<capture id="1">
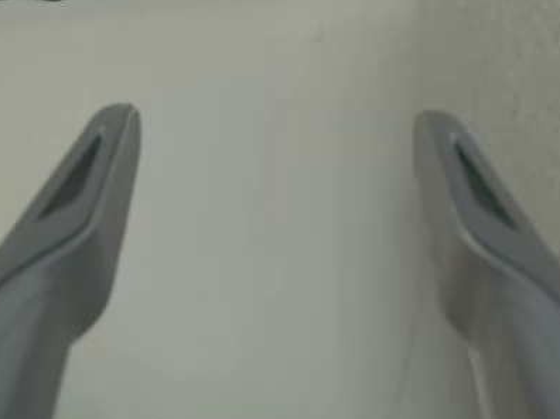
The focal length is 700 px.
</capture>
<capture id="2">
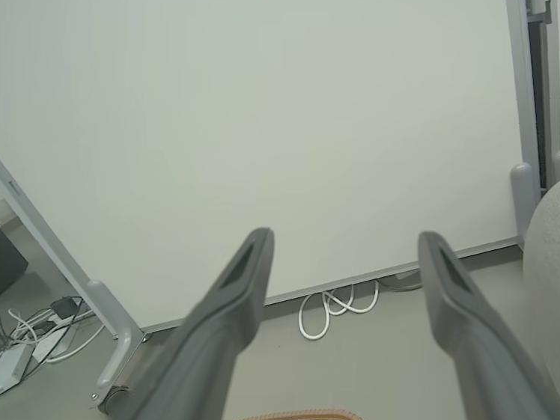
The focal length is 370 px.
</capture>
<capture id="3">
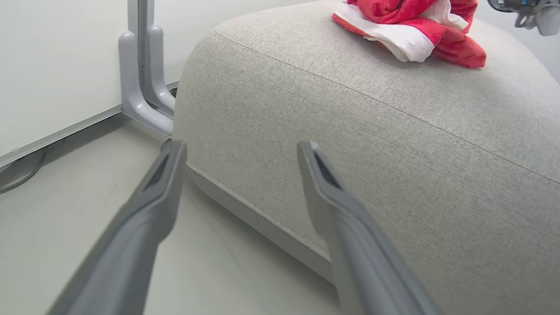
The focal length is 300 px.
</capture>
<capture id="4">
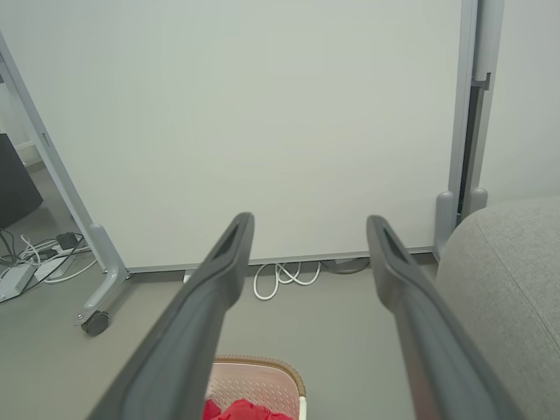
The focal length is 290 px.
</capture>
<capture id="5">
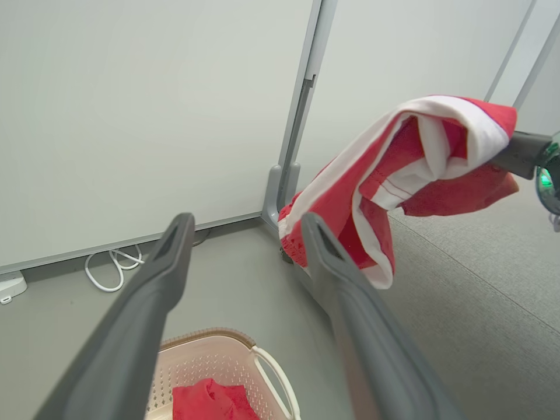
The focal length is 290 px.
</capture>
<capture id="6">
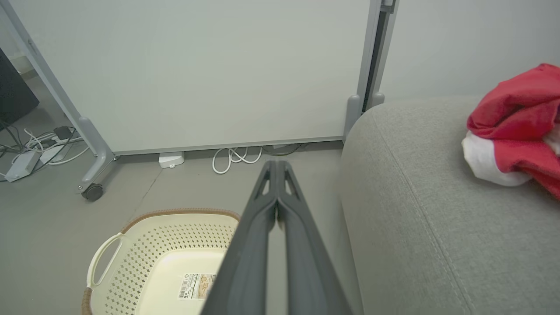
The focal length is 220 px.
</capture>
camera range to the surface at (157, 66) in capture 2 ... 66 cm.
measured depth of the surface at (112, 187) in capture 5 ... 60 cm.
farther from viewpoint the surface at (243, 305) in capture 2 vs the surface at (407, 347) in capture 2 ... The surface at (407, 347) in capture 2.
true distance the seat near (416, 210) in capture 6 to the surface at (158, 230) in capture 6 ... 55 cm.
